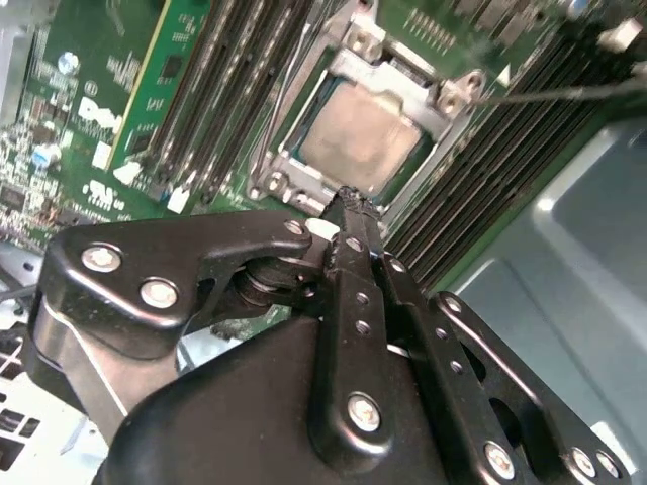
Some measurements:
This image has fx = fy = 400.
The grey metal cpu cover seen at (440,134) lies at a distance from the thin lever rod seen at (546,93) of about 0.048 m.
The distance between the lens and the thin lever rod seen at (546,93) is 0.170 m.
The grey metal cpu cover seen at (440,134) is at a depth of 0.175 m.
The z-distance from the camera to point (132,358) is 0.066 m.
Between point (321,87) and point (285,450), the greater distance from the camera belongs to point (321,87).
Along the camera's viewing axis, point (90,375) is 0.063 m out.
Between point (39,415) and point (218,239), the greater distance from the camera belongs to point (39,415).
